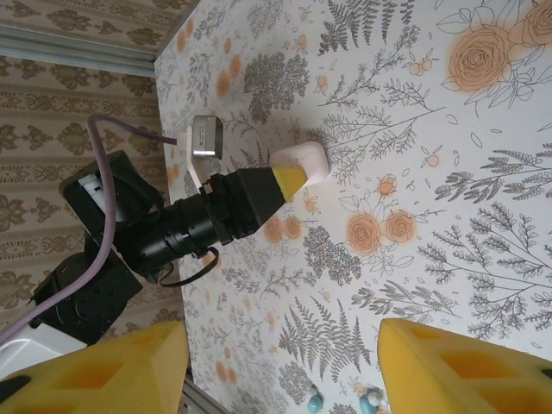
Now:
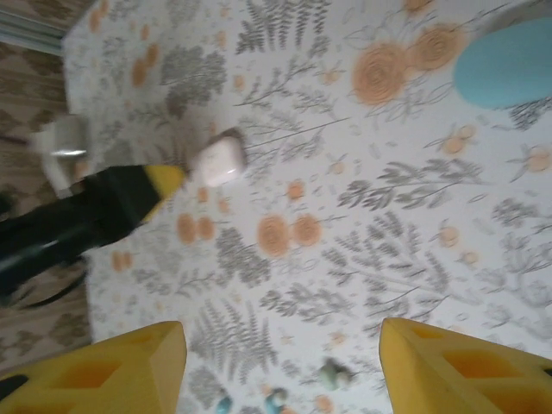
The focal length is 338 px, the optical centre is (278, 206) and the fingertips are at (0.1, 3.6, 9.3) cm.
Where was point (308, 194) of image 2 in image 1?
[400, 189]
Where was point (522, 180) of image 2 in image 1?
out of view
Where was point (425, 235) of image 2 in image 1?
[543, 226]
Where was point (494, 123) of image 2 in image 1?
out of view
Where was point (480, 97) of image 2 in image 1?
out of view
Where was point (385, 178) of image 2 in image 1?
[490, 168]
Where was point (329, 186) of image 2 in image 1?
[423, 180]
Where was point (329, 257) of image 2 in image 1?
[427, 253]
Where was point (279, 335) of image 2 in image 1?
[373, 333]
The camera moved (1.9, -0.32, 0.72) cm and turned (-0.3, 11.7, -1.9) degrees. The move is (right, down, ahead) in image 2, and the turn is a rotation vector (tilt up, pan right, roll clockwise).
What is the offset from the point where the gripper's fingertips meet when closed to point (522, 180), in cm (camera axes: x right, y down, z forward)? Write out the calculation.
Match in image 1: out of view, so can't triangulate
Depth by eye ≈ 20.2 cm
Right of the camera ≈ 14.8 cm
Down from the camera ≈ -1.6 cm
From the fingertips = (right, down, depth) - fingertips = (14.8, -1.6, 20.2) - (0.1, 3.6, 9.3) = (14.7, -5.2, 10.9) cm
Between the fingers? no
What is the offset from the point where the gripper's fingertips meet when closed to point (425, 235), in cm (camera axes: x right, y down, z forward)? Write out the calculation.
Match in image 1: (543, 226)
Lens distortion: small, but the point shifts too little to triangulate reliably
Depth by eye ≈ 24.1 cm
Right of the camera = (x - centre x) * depth / focal length = (425 - 278) * 24.1 / 338 = 10.5 cm
Down from the camera = (y - centre y) * depth / focal length = (235 - 206) * 24.1 / 338 = 2.1 cm
From the fingertips = (right, down, depth) - fingertips = (10.5, 2.1, 24.1) - (0.1, 3.6, 9.3) = (10.4, -1.5, 14.8) cm
Between the fingers? no
